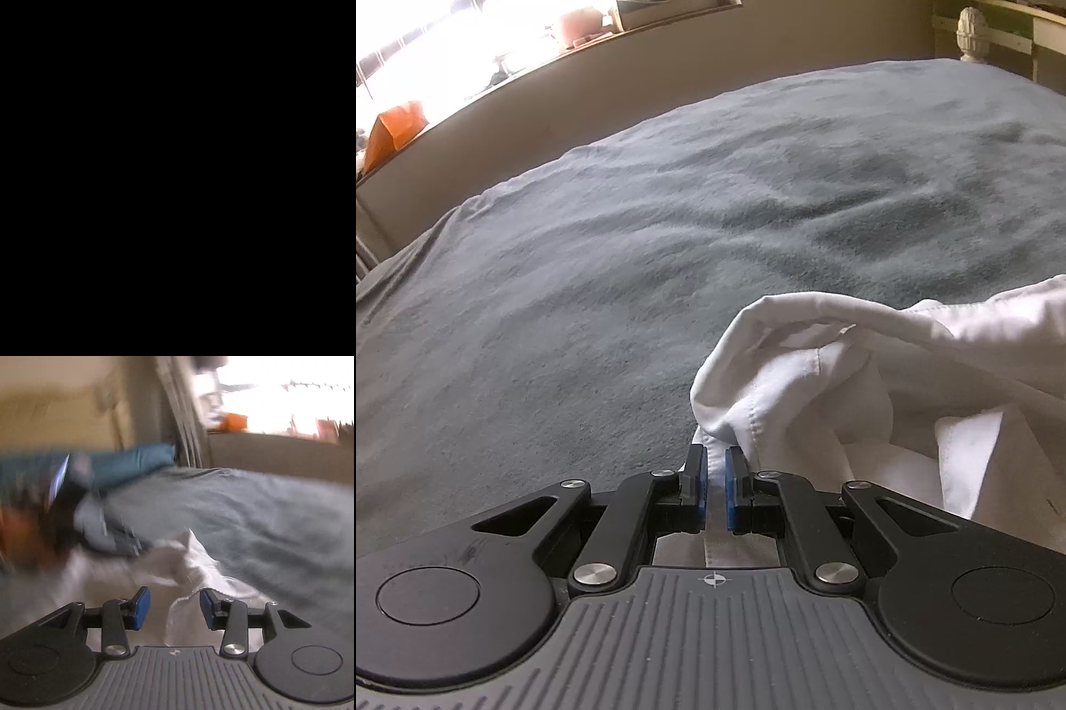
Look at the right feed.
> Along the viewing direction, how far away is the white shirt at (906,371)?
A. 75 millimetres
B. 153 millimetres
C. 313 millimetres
B. 153 millimetres
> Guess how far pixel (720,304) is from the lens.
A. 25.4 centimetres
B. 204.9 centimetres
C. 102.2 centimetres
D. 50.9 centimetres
A. 25.4 centimetres
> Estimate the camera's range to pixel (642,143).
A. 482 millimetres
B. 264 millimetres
A. 482 millimetres
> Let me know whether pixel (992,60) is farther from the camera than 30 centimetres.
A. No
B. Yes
B. Yes
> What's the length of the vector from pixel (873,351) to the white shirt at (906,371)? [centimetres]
1.6 centimetres.
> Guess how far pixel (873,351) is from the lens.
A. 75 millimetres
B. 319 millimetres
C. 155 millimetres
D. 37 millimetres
C. 155 millimetres
